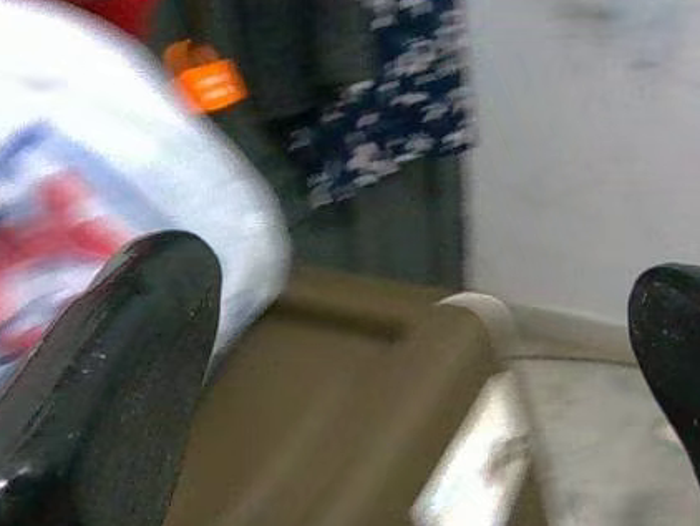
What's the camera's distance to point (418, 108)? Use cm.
about 106.3 cm
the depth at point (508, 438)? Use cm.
about 36.3 cm
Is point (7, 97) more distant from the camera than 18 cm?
yes
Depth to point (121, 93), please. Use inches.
about 13.9 in
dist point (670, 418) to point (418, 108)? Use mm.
about 1010 mm
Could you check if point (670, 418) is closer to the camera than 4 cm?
no
